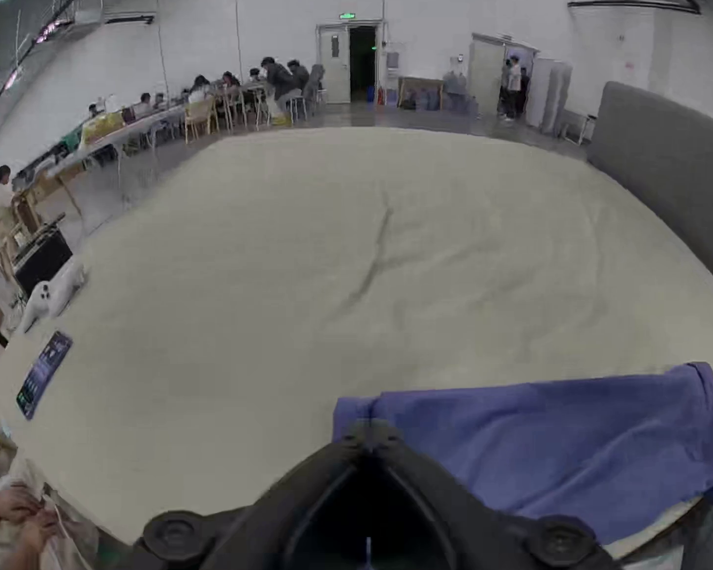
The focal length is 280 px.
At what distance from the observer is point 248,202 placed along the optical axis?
0.596m

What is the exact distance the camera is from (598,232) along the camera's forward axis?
0.501 meters

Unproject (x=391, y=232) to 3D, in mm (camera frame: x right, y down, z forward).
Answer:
(60, -91, 470)

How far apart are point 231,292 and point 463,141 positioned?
1.097 metres

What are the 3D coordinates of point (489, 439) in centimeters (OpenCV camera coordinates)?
(9.4, 11.0, 16.4)

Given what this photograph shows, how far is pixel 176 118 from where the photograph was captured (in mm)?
4258

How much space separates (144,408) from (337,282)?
0.961 ft

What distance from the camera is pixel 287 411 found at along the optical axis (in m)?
0.247

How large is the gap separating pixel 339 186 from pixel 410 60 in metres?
6.896

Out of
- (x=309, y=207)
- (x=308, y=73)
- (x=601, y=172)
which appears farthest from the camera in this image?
(x=308, y=73)

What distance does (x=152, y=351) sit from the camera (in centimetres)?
29.8

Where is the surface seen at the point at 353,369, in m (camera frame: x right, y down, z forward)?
(-0.004, 0.087, 0.279)

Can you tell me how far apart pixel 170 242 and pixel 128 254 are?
0.381 ft

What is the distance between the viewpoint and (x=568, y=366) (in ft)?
0.848

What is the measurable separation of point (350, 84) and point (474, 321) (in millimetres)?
7605

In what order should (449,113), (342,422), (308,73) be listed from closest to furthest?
1. (342,422)
2. (308,73)
3. (449,113)

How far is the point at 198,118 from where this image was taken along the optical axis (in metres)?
3.972

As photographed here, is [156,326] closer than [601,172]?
Yes

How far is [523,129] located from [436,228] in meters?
6.620

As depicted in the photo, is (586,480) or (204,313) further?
(204,313)

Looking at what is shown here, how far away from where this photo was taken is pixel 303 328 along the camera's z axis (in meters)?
0.321

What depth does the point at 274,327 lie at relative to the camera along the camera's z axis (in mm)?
324
